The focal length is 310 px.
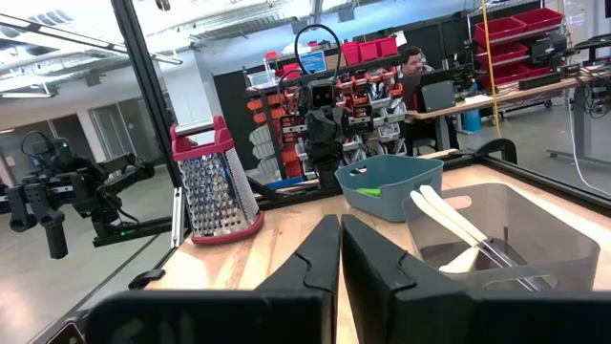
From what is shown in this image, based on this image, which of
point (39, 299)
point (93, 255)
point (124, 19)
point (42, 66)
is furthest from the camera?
point (42, 66)

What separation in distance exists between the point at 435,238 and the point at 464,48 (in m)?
4.902

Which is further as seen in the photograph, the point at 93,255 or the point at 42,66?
the point at 42,66

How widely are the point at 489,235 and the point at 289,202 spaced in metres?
0.466

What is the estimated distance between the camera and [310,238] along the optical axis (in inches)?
3.31

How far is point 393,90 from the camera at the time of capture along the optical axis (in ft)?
7.548

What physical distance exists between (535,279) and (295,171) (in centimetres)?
252.6

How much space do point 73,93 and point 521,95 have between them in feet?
17.680

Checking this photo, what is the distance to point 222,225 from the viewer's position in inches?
24.83

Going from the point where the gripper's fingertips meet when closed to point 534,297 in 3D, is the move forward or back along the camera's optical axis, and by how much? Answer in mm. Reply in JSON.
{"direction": "back", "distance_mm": 74}

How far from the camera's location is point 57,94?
4.371 meters

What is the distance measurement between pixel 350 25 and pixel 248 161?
2405 mm

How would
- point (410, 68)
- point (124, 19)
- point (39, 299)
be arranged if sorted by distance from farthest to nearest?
1. point (39, 299)
2. point (410, 68)
3. point (124, 19)

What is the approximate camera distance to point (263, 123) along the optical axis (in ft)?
9.238

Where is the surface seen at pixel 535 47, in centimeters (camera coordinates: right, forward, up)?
(248.6, 336.2, 138.7)

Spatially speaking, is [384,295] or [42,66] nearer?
[384,295]

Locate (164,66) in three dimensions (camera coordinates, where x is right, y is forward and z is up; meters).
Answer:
(-2.162, 4.660, 1.626)

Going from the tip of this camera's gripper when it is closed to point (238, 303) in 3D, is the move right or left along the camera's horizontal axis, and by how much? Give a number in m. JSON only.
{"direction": "left", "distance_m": 0.018}

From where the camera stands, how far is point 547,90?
2.241 meters

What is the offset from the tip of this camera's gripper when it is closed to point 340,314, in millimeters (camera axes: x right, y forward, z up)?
(28, 257, -148)

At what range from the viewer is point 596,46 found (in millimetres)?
3103

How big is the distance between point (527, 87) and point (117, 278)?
3723mm

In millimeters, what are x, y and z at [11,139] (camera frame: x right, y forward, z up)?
(-4155, 4322, 479)

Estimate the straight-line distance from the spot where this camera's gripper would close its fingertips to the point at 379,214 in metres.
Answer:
0.490

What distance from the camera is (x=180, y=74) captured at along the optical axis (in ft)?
15.360

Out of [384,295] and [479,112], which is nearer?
[384,295]

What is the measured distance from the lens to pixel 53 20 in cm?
360.2
